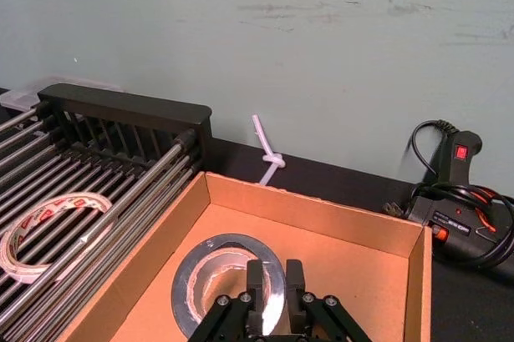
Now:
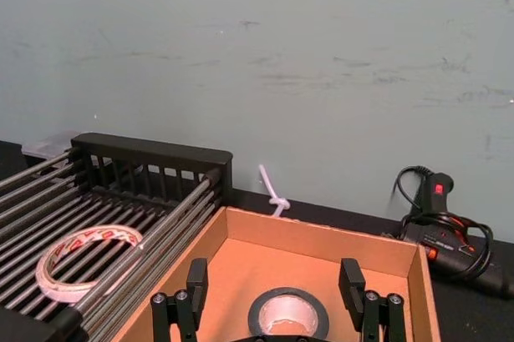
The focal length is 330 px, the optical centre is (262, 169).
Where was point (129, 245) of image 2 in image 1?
[101, 214]
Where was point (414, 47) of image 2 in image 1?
out of view
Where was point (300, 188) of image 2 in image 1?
[299, 143]
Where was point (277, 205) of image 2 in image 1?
[270, 163]
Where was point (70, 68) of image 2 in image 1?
[37, 2]
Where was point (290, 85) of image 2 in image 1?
[282, 18]
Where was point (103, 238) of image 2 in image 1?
[75, 206]
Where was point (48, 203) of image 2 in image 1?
[21, 165]
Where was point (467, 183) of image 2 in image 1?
[500, 142]
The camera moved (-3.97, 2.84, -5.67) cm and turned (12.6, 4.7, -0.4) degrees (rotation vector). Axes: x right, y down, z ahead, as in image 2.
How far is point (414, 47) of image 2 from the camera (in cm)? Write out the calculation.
Same point in image 1: out of view, so can't triangulate
Estimated depth ≈ 32.7 cm
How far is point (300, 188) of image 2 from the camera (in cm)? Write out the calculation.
Same point in image 1: (299, 143)
Lens distortion: small
Corrected for the turn = (299, 143) rotated by (-12.6, -4.7, 0.4) degrees = (272, 216)
Parallax in x = 272 − 300 = -28 px
Pixels from centre = 272 − 262 = 10 px
Depth = (focal length × move right − pixels from centre × move ahead) / parallax = (330 × (-3.97) − 10 × (-5.67)) / (-28) = (-1310.1 − (-56.7)) / (-28) = -1253.4 / (-28) = 44.8 cm
